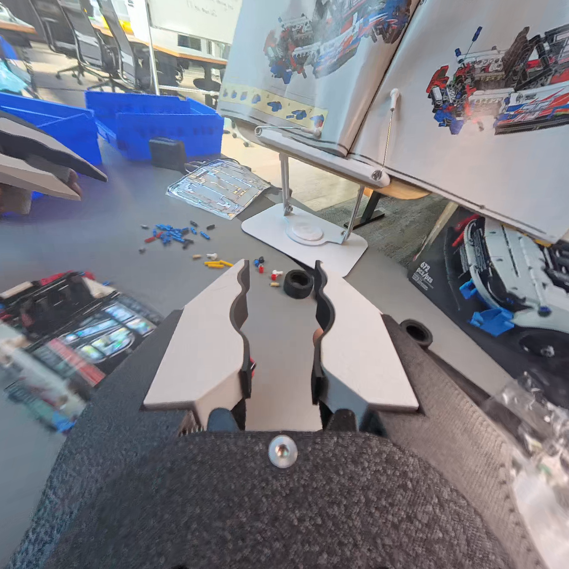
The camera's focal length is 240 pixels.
Question: Estimate the distance from the camera to point (258, 293). Tell me briefly.
Answer: Roughly 34.8cm.

Question: Measure point (559, 429) to point (384, 207), straight line. Tell me briefly.
Answer: Roughly 246.8cm.

Question: Let me know the depth of point (384, 207). Tell me briefly.
Answer: 240.0cm, roughly.

Question: Along the viewing direction, how far away is point (215, 263)? Tell me briefly.
Answer: Somewhere near 37.3cm.

Question: Tell which is farther away: point (559, 429) or point (236, 84). Tell me briefly.
Answer: That's point (236, 84).

Question: I'd like the distance from the camera to point (22, 61). Tell me briefly.
Answer: Somewhere near 282.5cm.

